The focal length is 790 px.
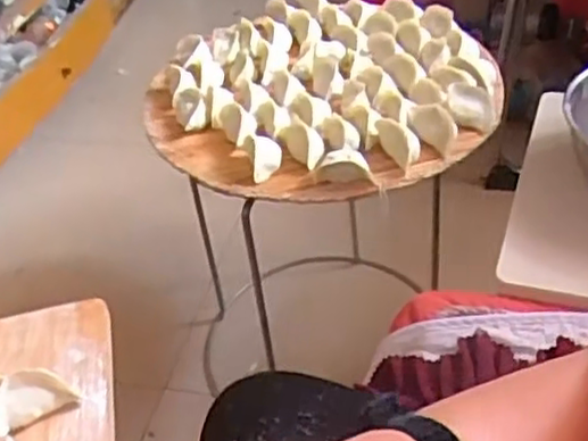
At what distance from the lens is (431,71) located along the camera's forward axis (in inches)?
36.25

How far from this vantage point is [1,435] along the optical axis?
0.524 m

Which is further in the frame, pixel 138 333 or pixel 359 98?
pixel 138 333

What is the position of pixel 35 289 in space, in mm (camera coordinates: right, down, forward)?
(-469, 125, 1449)

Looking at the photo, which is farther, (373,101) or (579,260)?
(373,101)

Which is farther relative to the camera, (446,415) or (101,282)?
(101,282)

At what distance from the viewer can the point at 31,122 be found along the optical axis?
1637mm

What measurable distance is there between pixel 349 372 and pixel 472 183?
1.730 feet

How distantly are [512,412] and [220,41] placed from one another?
0.741 meters

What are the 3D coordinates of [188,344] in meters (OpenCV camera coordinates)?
(-0.163, 0.192, 1.226)

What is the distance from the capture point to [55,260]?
4.764 feet

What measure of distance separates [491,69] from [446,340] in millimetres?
376

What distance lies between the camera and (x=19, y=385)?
0.527 m

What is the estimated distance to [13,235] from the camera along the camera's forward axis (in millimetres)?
1495

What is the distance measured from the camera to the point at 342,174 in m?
0.795

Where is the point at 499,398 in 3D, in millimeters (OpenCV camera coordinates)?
(96, 83, 366)

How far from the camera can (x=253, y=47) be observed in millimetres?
970

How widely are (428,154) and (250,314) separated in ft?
1.672

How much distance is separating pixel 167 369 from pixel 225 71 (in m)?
0.482

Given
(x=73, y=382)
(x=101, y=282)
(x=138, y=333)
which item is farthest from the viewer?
(x=101, y=282)

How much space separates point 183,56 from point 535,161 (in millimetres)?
447

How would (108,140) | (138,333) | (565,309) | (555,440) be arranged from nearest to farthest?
1. (555,440)
2. (565,309)
3. (138,333)
4. (108,140)

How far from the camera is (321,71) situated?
929 mm
